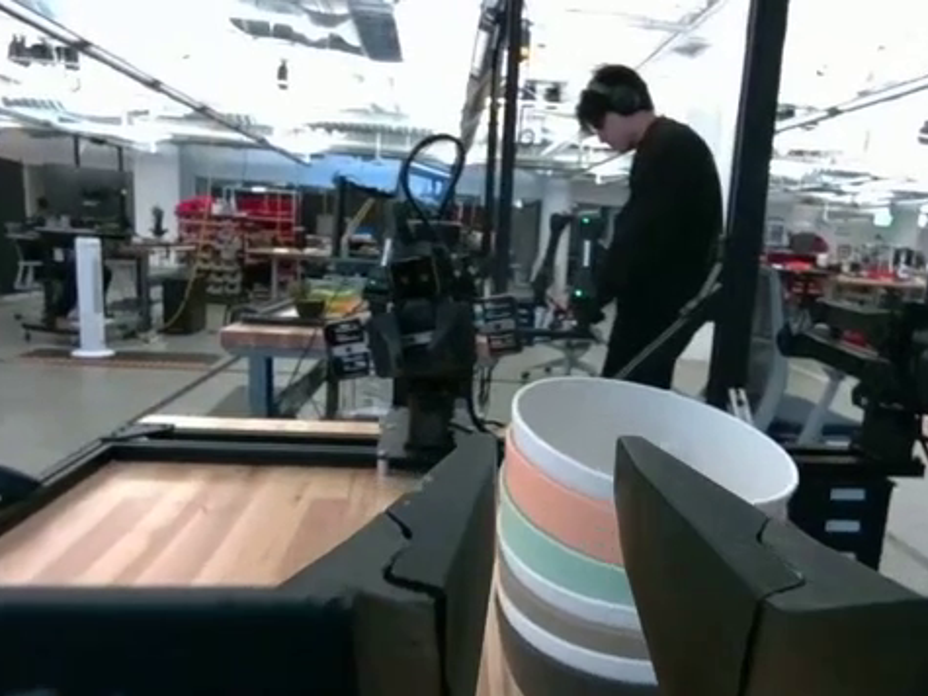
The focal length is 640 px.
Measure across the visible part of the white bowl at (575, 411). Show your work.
Real size ≈ 14.8 cm
Opposite edges: (512, 430), (788, 456)
Apparent size = √((788 - 512)² + (456 - 430)²) = 277 px
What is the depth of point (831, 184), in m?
5.120
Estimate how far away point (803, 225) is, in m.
5.238
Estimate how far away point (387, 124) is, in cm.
536.8
